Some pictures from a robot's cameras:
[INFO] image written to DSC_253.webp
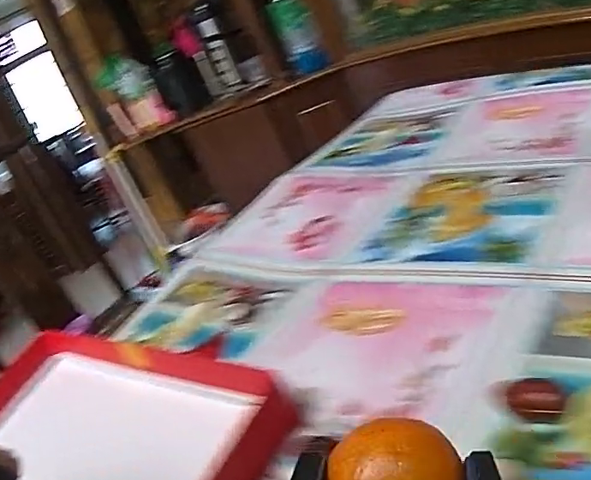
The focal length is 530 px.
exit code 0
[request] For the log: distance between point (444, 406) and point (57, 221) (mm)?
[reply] 3693 mm
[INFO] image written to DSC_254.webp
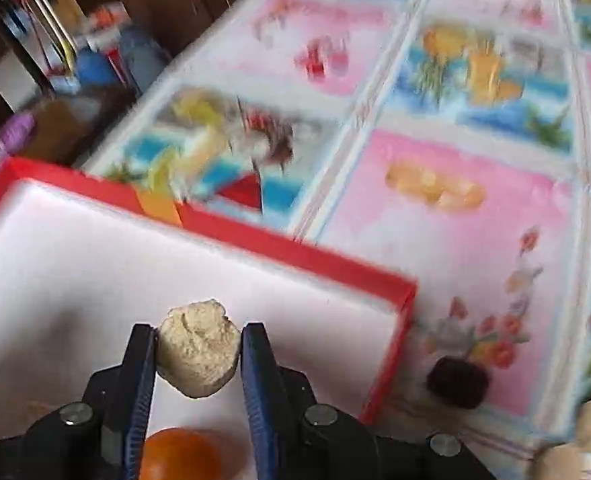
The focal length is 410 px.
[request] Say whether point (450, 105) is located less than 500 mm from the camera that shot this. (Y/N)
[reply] Y
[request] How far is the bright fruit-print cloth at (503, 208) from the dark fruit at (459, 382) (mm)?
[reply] 91 mm
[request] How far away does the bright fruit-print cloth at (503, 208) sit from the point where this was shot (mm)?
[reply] 185 mm
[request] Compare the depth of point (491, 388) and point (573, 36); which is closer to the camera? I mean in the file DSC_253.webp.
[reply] Point (491, 388)
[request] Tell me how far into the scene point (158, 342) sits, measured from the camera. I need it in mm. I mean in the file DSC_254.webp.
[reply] 108 mm
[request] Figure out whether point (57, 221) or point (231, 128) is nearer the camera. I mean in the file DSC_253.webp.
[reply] Point (231, 128)
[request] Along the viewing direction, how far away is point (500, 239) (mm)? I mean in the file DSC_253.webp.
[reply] 285 mm
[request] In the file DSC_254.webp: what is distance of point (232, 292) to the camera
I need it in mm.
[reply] 176 mm
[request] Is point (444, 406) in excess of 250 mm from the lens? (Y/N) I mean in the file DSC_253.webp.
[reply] N
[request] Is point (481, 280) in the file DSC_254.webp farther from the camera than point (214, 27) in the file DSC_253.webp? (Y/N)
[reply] N
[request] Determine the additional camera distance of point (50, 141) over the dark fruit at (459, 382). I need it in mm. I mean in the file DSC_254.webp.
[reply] 574 mm
